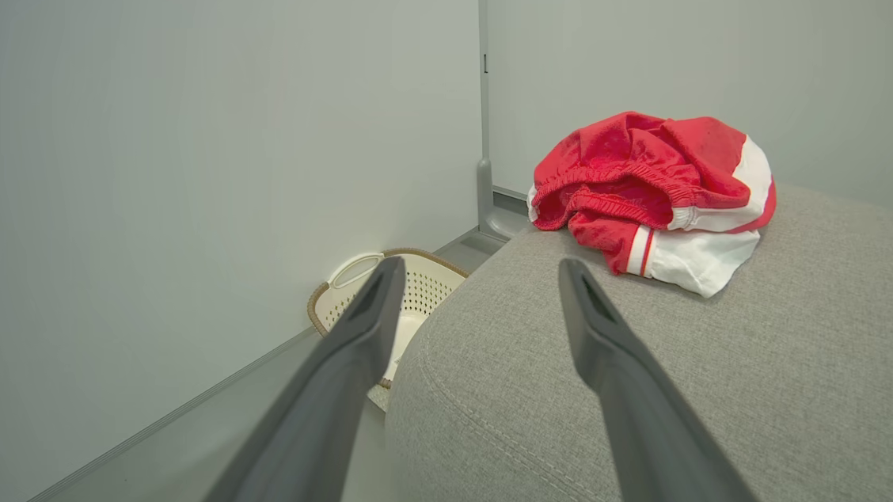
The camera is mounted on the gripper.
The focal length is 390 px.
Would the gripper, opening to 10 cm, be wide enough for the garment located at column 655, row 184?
No.

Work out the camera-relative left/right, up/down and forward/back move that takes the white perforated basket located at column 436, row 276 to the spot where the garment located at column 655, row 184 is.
20.9 cm to the right / 10.3 cm up / 41.7 cm back.

